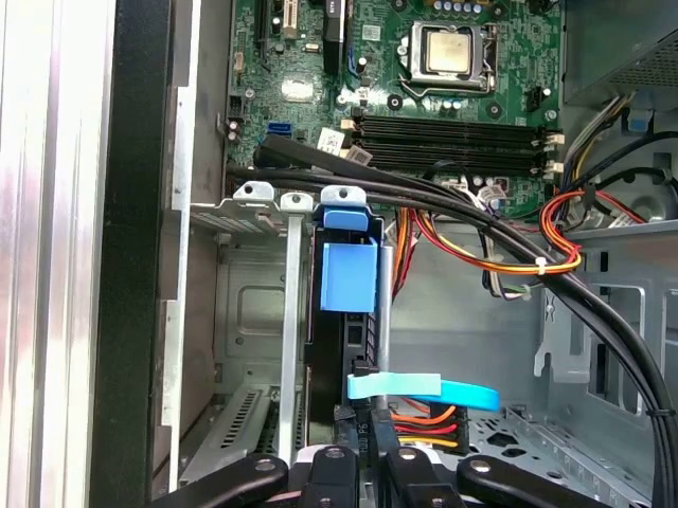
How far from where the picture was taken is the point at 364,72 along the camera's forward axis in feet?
1.003

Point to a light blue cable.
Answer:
[424,391]

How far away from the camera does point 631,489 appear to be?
0.213 metres

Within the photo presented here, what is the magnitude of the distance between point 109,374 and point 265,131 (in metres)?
0.208

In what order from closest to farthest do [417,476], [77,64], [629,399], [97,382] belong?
[417,476], [97,382], [629,399], [77,64]

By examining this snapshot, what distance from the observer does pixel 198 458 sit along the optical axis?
187 mm

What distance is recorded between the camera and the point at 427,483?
0.093 metres

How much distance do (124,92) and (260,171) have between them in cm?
11.2

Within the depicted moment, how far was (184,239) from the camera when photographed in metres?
0.149

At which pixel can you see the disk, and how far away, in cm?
[346,275], 16.0 cm

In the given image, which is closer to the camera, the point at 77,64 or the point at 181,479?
the point at 181,479

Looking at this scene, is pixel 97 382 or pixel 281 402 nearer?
pixel 97 382

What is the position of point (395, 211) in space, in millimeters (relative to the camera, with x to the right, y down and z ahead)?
(33, -29, 249)

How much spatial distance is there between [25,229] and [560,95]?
1.384 ft

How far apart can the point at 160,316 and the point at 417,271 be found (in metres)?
0.217

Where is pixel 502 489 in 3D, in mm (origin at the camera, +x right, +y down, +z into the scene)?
(38, 54, 97)

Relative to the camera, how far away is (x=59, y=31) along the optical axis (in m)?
0.312

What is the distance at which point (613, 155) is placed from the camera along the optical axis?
0.298 m

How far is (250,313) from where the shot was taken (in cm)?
31.0
